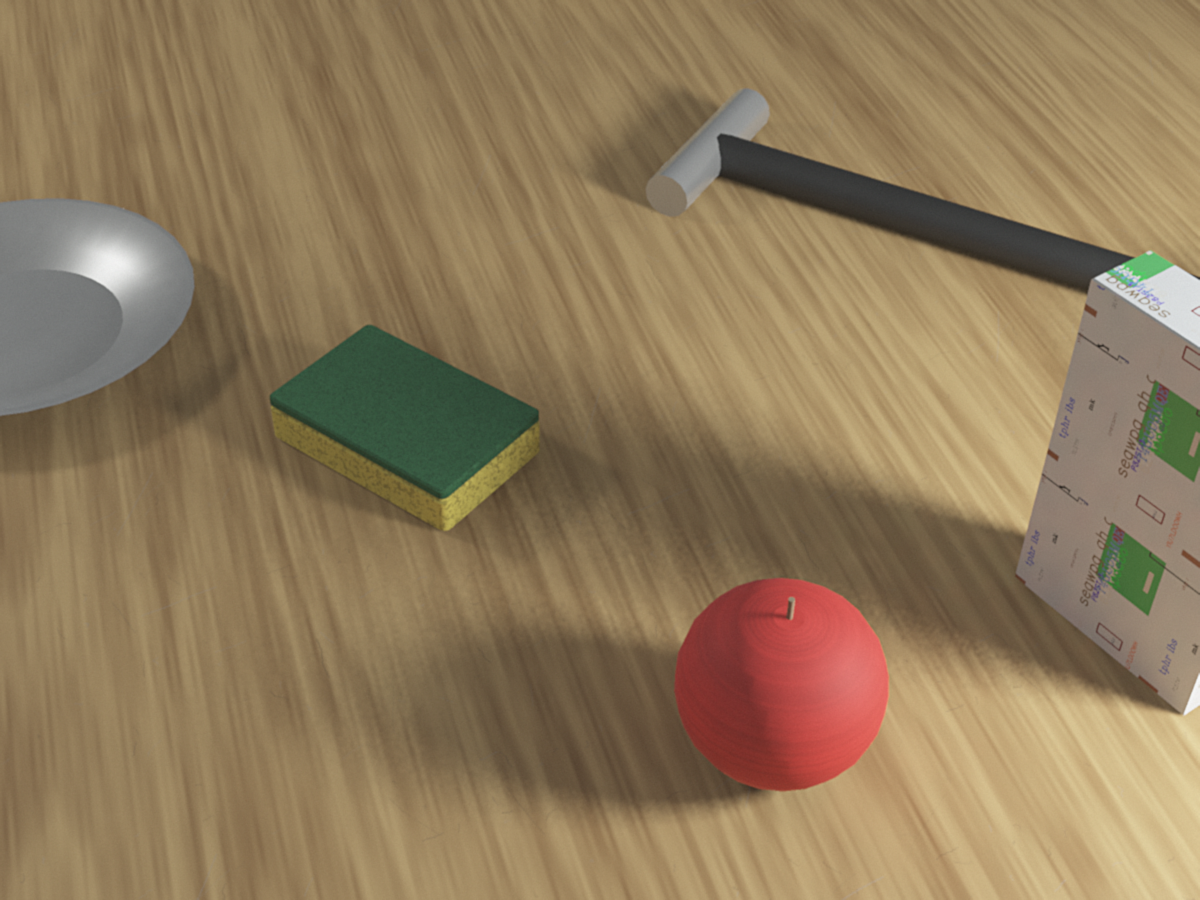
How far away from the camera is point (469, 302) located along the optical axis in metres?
0.917

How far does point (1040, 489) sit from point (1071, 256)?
9.04 inches

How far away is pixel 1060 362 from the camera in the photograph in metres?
0.885

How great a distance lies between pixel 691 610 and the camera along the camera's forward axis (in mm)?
754

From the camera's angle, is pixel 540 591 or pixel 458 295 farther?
pixel 458 295

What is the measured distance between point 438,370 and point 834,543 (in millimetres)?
210

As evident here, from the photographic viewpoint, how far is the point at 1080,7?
3.837ft

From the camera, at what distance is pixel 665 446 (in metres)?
0.834

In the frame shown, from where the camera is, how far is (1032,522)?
74.5cm

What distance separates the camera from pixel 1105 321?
2.167ft

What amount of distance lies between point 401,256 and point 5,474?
0.819 ft

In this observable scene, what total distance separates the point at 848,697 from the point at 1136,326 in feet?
0.587

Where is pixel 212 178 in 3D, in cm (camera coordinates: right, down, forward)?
(-22.8, -16.0, 100.2)

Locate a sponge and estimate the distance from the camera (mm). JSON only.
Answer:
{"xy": [406, 425], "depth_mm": 802}

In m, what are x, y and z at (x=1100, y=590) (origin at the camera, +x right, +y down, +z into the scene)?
(0.213, 0.060, 0.726)

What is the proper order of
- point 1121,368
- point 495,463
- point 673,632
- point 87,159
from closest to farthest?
point 1121,368, point 673,632, point 495,463, point 87,159

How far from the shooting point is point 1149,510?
0.682 meters

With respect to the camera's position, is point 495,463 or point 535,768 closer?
point 535,768
